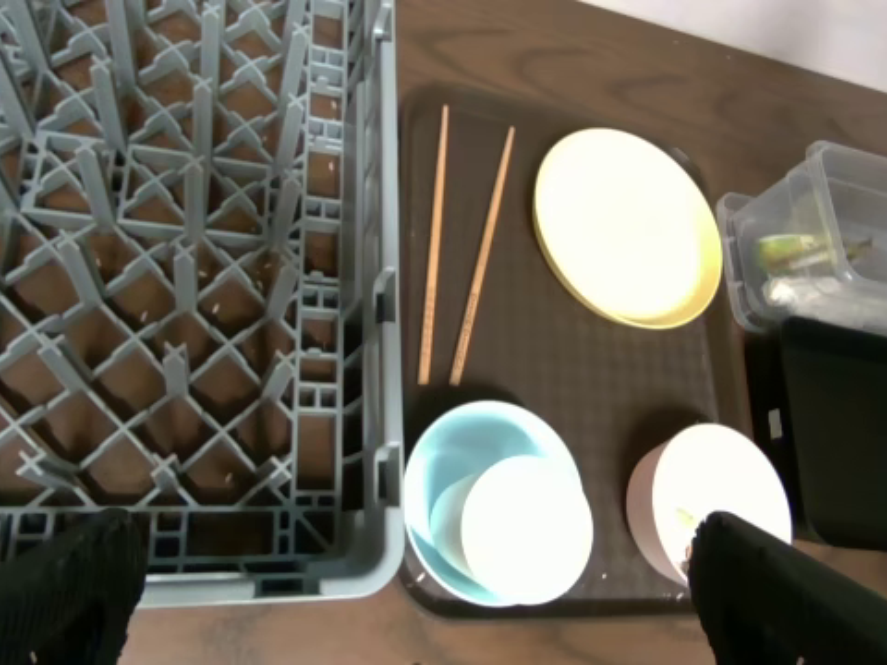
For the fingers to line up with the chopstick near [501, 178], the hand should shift 8 centimeters right.
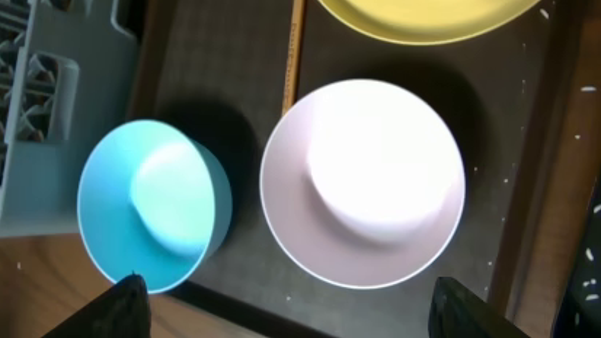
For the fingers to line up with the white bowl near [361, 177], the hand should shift 5 centimeters right.
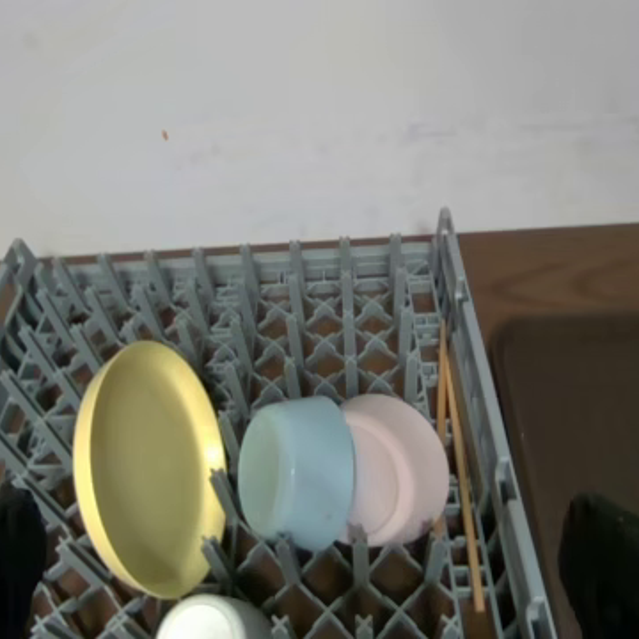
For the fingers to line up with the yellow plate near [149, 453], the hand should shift 11 centimeters left.
